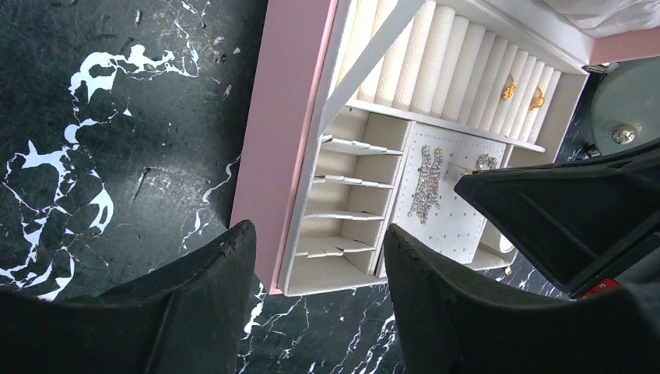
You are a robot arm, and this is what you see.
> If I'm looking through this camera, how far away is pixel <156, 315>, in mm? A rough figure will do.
Around 62 mm.
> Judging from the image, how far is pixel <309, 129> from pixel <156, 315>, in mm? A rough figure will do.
They're about 107 mm apart.
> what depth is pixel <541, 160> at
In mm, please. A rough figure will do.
Around 274 mm.
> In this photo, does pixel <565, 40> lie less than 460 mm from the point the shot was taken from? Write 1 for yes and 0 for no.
1
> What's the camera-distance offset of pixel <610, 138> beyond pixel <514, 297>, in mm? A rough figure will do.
Around 345 mm, I think.
